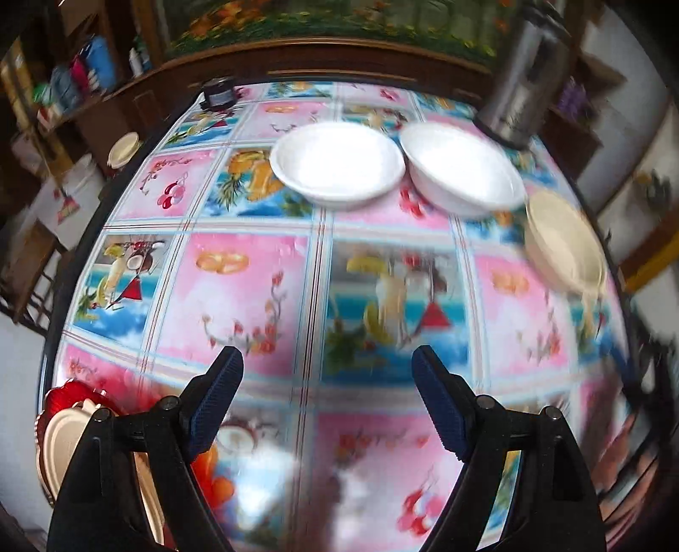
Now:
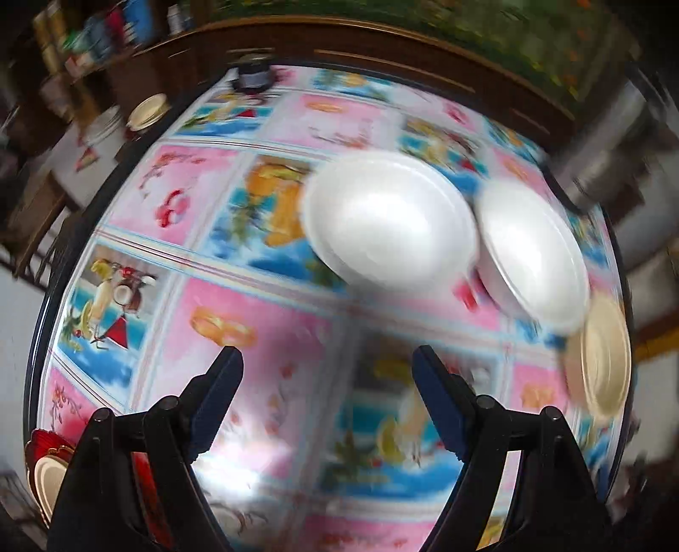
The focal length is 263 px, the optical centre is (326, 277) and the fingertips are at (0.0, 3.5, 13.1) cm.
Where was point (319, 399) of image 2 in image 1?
[306, 297]
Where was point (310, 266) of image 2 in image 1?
[284, 207]
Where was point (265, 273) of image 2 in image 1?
[251, 217]
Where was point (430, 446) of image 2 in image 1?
[415, 326]
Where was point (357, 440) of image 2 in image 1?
[346, 325]
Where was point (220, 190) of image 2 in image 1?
[207, 176]
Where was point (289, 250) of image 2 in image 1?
[266, 201]
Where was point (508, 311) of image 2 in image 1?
[452, 212]
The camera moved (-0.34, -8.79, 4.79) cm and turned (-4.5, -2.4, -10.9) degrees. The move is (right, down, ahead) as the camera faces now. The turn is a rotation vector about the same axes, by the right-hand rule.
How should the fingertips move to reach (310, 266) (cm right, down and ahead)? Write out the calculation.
Match in image 1: (284, 207)
Lens distortion: small
Corrected for the turn = (284, 207) rotated by (4.5, 2.4, 10.9) degrees = (310, 179)
Disparity in y = 179 - 266 = -87 px
Pixels from centre = 179 - 277 = -98 px
Depth = (focal length * move down - pixels from centre * move ahead) / disparity = (263 * (-8.79) - (-98) * 4.79) / (-87) = (-2311.77 - (-469.42)) / (-87) = -1842.35 / (-87) = 21.2 cm
Right of the camera = (x - centre x) * depth / focal length = (310 - 326) * 21.2 / 263 = -1.3 cm
Down from the camera = (y - centre y) * depth / focal length = (266 - 277) * 21.2 / 263 = -0.9 cm
Offset = (right, down, depth) - fingertips = (-1.3, -0.9, 21.2) - (0.0, 3.5, 13.1) = (-1.3, -4.4, 8.1) cm
Would closing now pinch that exact spot? no
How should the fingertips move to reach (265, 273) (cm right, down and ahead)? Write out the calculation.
Match in image 1: (251, 217)
Lens distortion: small
Corrected for the turn = (251, 217) rotated by (4.5, 2.4, 10.9) degrees = (276, 183)
Disparity in y = 183 - 273 = -90 px
Pixels from centre = 183 - 277 = -94 px
Depth = (focal length * move down - pixels from centre * move ahead) / disparity = (263 * (-8.79) - (-94) * 4.79) / (-90) = (-2311.77 - (-450.26)) / (-90) = -1861.51 / (-90) = 20.7 cm
Right of the camera = (x - centre x) * depth / focal length = (265 - 326) * 20.7 / 263 = -4.8 cm
Down from the camera = (y - centre y) * depth / focal length = (273 - 277) * 20.7 / 263 = -0.3 cm
Offset = (right, down, depth) - fingertips = (-4.8, -0.3, 20.7) - (0.0, 3.5, 13.1) = (-4.8, -3.8, 7.6) cm
Would closing now pinch that exact spot? no
